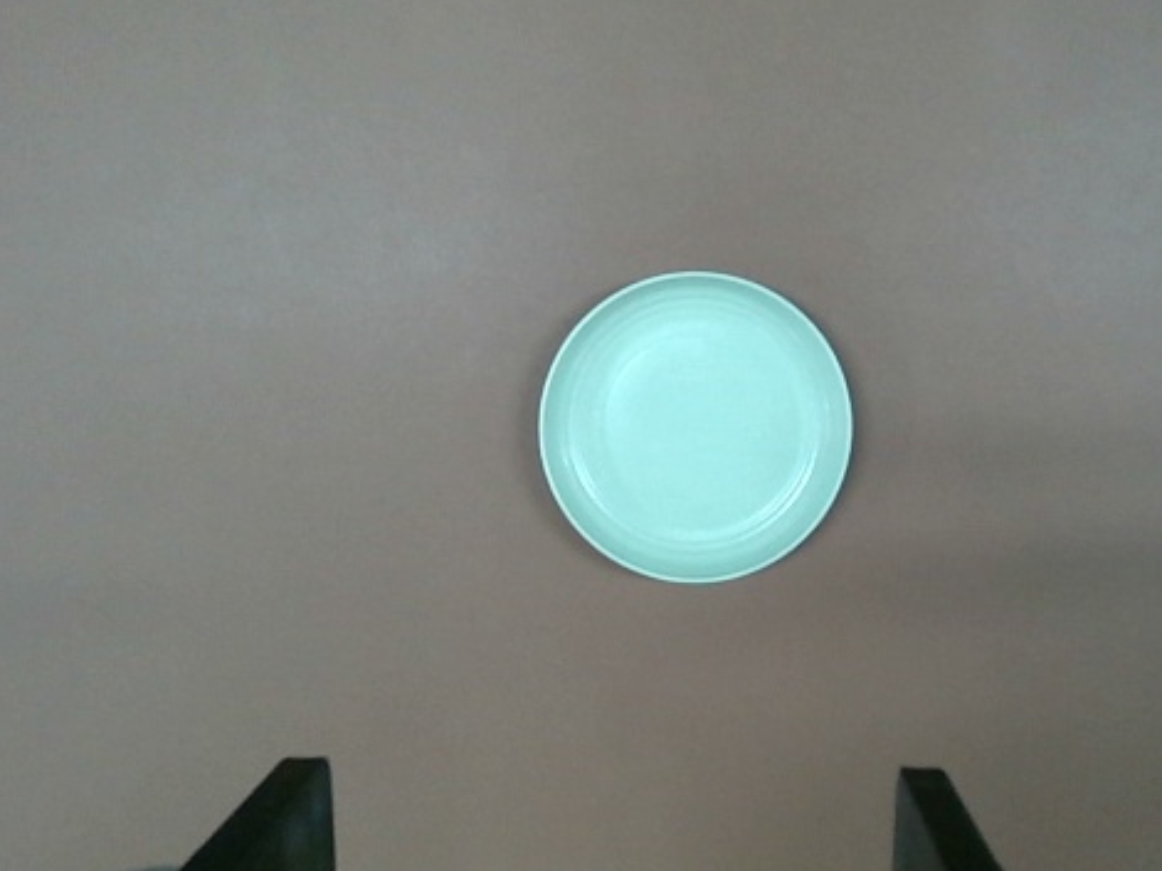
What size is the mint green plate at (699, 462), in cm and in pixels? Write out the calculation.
Actual size ≈ 19.9 cm
Edges: (539, 428), (852, 428)
Size in the image = 852 - 539 = 313 px
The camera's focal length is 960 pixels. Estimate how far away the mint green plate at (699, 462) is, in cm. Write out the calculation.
Distance from the camera = focal length * actual size / size in the image = 960 * 19.9 / 313 = 61.0 cm
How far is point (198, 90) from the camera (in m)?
0.601
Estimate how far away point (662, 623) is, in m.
0.653
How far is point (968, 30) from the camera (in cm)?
60.2
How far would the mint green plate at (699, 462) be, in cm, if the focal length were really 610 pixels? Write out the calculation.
Distance from the camera = focal length * actual size / size in the image = 610 * 19.9 / 313 = 38.8 cm
